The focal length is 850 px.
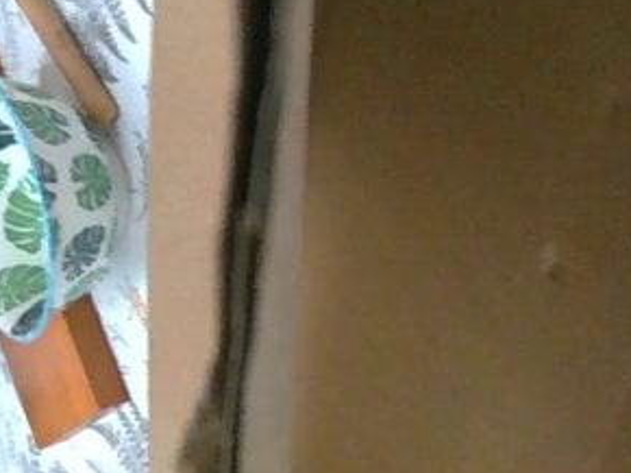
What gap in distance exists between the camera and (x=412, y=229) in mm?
226

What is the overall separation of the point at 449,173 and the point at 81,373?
0.27 m

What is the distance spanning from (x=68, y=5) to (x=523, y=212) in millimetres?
255

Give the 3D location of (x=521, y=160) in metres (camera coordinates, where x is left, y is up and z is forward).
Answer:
(-0.047, 0.017, 0.199)

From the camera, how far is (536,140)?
0.641 ft

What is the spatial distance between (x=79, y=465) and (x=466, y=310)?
0.36 m

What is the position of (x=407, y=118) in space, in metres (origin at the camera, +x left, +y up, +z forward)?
(-0.023, 0.030, 0.219)

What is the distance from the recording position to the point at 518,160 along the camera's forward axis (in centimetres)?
20.0

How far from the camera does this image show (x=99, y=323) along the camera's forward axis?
1.403 ft

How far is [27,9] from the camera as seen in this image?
0.38 m

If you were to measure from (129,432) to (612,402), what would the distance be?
0.29m

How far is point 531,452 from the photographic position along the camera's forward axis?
0.22 metres

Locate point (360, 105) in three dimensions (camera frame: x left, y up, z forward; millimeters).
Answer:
(-11, 35, 228)

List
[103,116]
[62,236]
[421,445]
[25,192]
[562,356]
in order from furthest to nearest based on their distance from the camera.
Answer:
[25,192], [103,116], [62,236], [421,445], [562,356]

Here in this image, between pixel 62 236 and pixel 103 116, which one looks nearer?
pixel 62 236

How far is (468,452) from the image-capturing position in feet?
0.75

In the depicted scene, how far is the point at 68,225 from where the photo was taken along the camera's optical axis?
32.3 centimetres

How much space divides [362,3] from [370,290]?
0.08m

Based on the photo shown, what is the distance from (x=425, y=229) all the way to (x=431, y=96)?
3.4cm

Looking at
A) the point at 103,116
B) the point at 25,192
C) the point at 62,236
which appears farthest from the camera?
the point at 25,192

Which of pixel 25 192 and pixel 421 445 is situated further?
pixel 25 192

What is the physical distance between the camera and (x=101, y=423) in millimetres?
461
